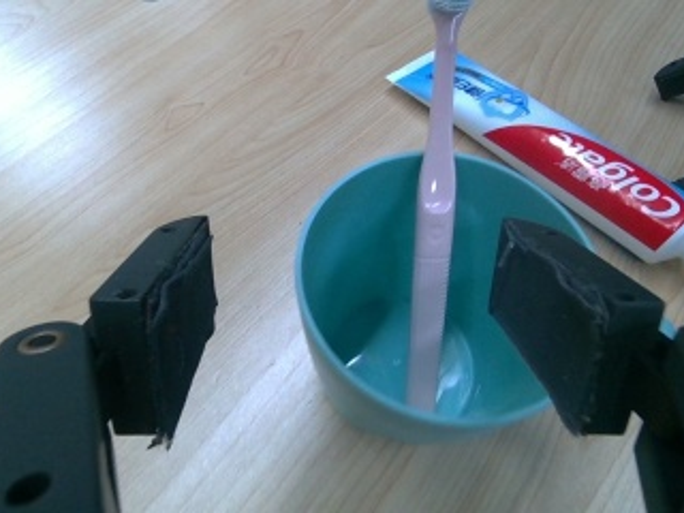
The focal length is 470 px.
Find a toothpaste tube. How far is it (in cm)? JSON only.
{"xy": [580, 161], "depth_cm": 24.3}
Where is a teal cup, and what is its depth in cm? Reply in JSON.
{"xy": [375, 409], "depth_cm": 12.3}
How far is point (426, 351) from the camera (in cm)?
16.8
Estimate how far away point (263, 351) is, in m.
0.22
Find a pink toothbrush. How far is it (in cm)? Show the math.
Position in the image: (432, 193)
Endpoints: (417, 204), (453, 206)
Apparent size = sqrt((453 - 417)^2 + (206 - 204)^2) = 36 px
True size ≈ 1.2 cm
Depth = focal length * true size / apparent size = 470 * 1.2 / 36 = 15.7 cm
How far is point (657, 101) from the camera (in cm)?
30.8
